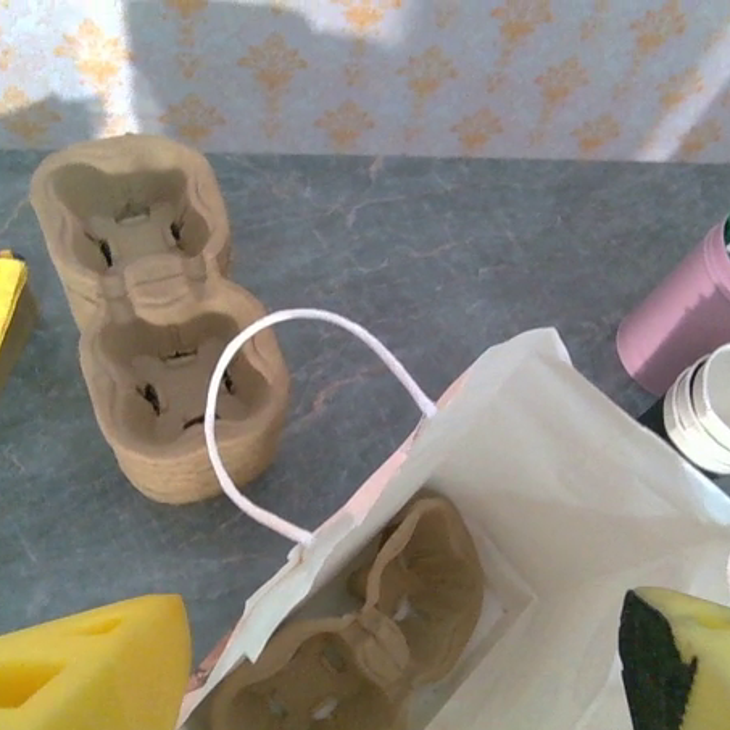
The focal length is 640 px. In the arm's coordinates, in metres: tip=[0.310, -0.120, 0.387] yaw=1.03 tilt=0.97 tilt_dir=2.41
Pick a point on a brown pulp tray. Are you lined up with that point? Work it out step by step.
Brown pulp tray: at (355, 653)
Going straight down, the gripper lands at: (259, 700)
Error right in the image ≈ 0.051 m
Error up in the image ≈ 0.025 m
Image right, in the arm's axes = (cos(yaw), sin(yaw)) = (cos(1.03), sin(1.03)) = (0.515, 0.857)
Image up, in the arm's axes = (-sin(yaw), cos(yaw)) = (-0.857, 0.515)
Move = error right × image right + error up × image up = 0.051 × (0.515, 0.857) + 0.025 × (-0.857, 0.515) = (0.005, 0.057) m
Target = tip + move = (0.310, -0.120) + (0.005, 0.057) = (0.315, -0.063) m
Distance to move = √(0.005² + 0.057²) = 0.057 m
Lined up (within 0.02 m)? 0.057 ≥ 0.02, so no
